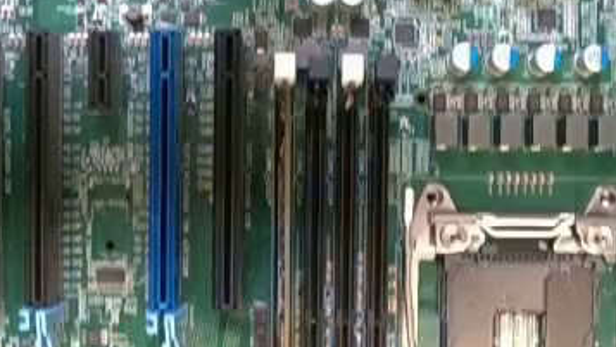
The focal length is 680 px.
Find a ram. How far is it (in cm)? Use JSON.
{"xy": [282, 218], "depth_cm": 22.3}
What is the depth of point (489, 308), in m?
0.221
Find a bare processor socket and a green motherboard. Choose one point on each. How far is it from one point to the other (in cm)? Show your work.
Bare processor socket: pixel (520, 321), depth ≈ 22.1 cm
Green motherboard: pixel (107, 218), depth ≈ 22.8 cm
Difference in the image plane ≈ 14.0 cm
Depth difference = 22.8 - 22.1 = 0.7 cm
Straight-line distance = √(difference in the image plane² + depth difference²) = √(14.0² + 0.7²) = 14.0 cm
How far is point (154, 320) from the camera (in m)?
0.212
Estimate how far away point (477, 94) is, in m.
0.221
